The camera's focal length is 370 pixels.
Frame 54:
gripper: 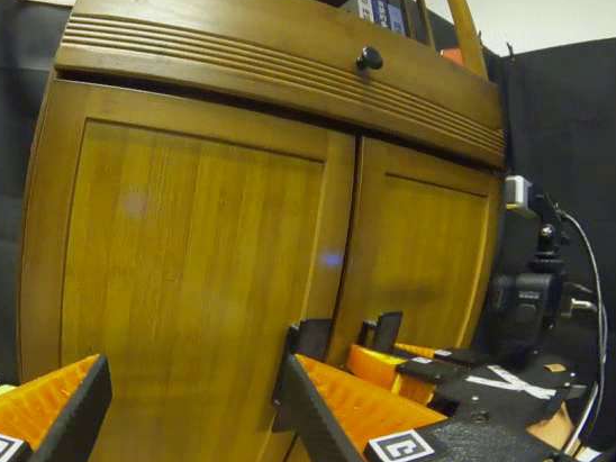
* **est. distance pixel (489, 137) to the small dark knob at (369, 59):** 235 mm
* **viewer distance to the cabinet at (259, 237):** 284 mm
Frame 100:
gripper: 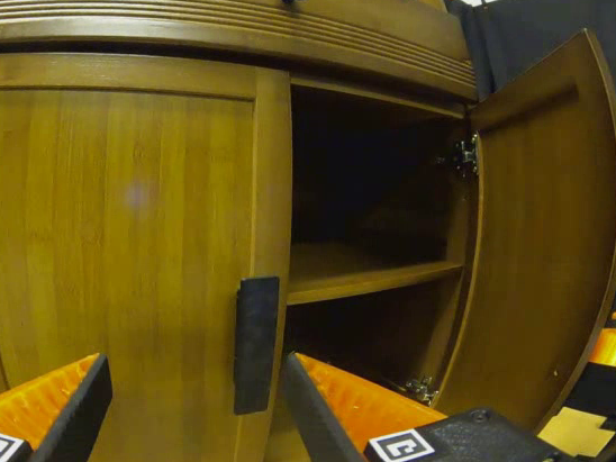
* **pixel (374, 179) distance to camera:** 604 mm
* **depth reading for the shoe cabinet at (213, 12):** 229 mm
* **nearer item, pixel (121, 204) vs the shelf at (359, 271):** pixel (121, 204)
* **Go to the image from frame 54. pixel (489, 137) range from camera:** 436 mm
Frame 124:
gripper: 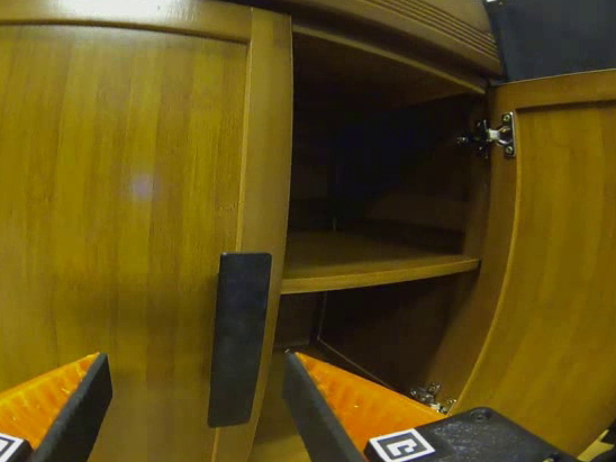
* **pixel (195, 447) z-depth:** 231 mm
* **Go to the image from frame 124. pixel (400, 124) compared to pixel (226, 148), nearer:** pixel (226, 148)
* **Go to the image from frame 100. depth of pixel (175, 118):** 228 mm
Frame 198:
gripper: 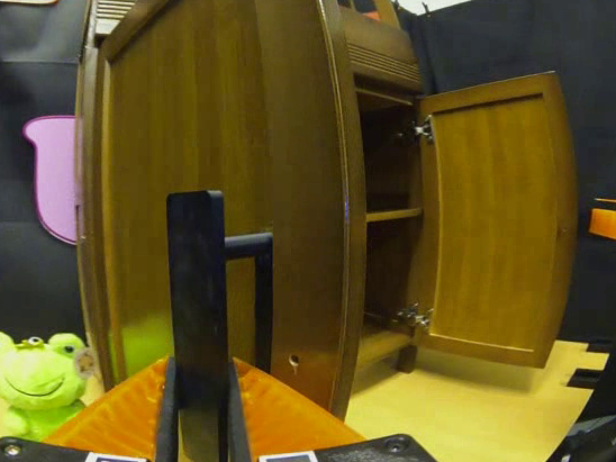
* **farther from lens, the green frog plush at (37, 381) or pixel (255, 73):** the green frog plush at (37, 381)
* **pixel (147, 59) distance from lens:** 211 mm
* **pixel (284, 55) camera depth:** 122 mm
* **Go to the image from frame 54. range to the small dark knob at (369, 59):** 307 mm
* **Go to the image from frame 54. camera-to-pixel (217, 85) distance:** 250 mm
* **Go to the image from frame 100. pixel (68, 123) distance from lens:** 189 mm
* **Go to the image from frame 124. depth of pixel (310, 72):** 337 mm
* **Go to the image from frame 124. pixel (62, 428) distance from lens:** 74 mm
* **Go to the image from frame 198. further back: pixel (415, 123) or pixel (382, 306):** pixel (382, 306)
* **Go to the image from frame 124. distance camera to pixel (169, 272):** 196 mm
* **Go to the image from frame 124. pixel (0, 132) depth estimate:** 132 mm
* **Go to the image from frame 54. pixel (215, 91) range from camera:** 251 mm
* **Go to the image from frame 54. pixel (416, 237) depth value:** 373 mm
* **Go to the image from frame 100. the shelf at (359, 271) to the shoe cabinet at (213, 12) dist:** 330 mm
